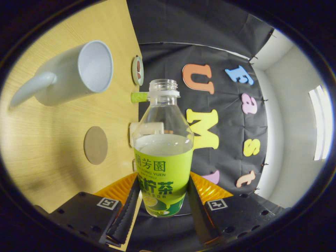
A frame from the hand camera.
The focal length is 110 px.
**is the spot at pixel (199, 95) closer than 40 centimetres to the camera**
No.

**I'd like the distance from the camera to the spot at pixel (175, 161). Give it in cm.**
9 centimetres.

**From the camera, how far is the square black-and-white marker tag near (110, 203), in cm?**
5 centimetres.

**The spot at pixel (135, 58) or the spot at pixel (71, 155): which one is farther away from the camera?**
The spot at pixel (135, 58).

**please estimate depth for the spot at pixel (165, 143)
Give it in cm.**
9 centimetres.

